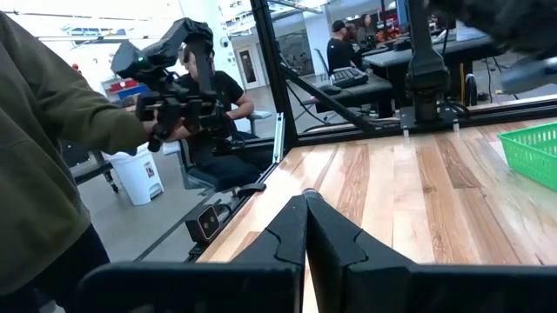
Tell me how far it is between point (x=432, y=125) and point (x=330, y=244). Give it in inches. 27.6 in
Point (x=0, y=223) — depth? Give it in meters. 0.414 m
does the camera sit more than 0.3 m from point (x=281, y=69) yes
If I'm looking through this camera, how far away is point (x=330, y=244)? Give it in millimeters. 68 mm
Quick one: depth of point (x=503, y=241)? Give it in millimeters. 314 mm
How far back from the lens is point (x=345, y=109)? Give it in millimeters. 740 mm
